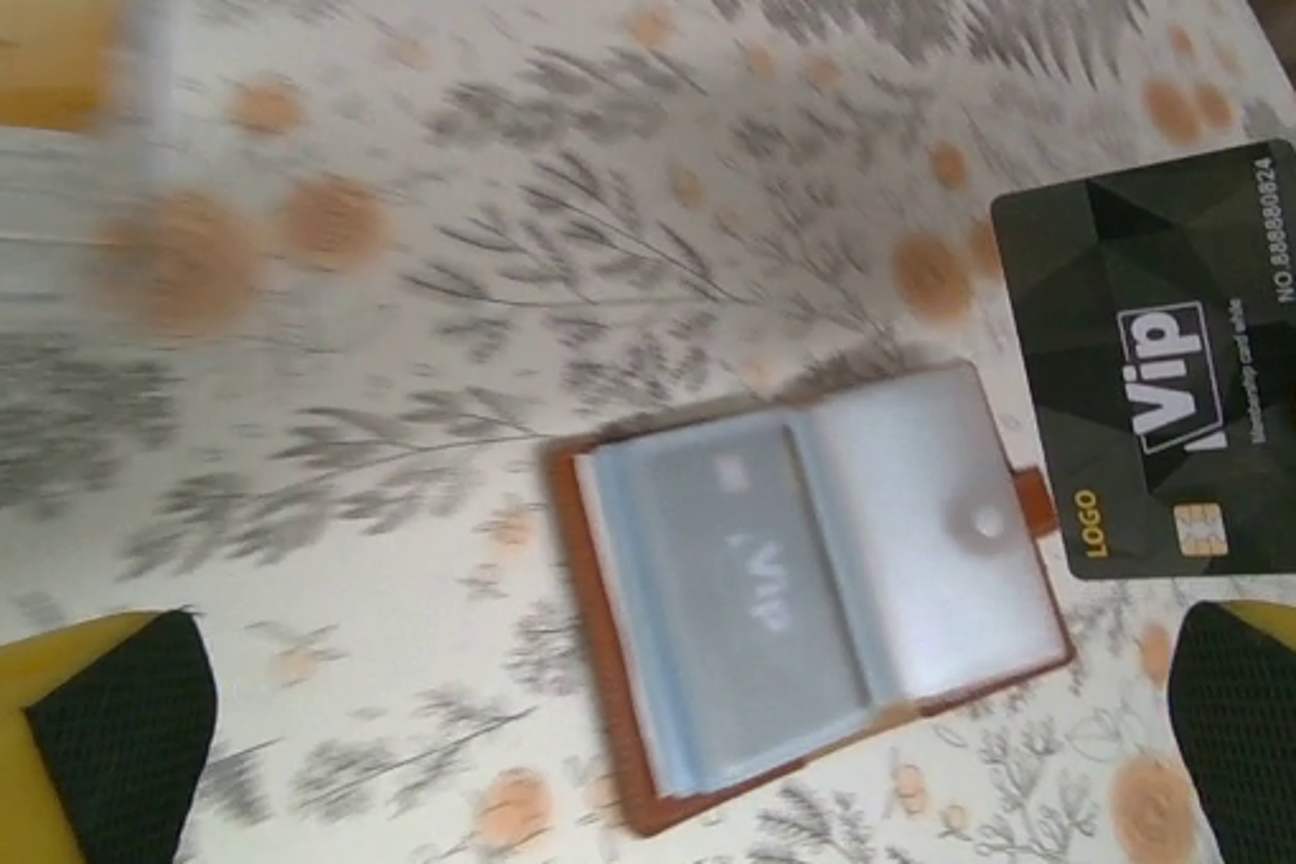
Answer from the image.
Prompt: What is the distance between the camera and the grey card seen at [725, 570]?
Response: 11.0 inches

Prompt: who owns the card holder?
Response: Can't tell who owns it from the photo.

Prompt: What's the end-to-end length of the grey card seen at [725, 570]?
Response: 3.7 inches

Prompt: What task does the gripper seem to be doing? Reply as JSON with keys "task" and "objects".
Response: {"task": "putting a card into or taking one out of a card holder", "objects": ["black Vip card", "brown card holder"]}

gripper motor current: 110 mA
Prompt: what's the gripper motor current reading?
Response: The gripper motor current is 110 mA.

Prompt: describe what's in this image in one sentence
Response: An open brown card holder with clear plastic sleeves lies on a white surface with a floral and leaf print, with a black Vip card to its right and gripper fingers at the lower edges.

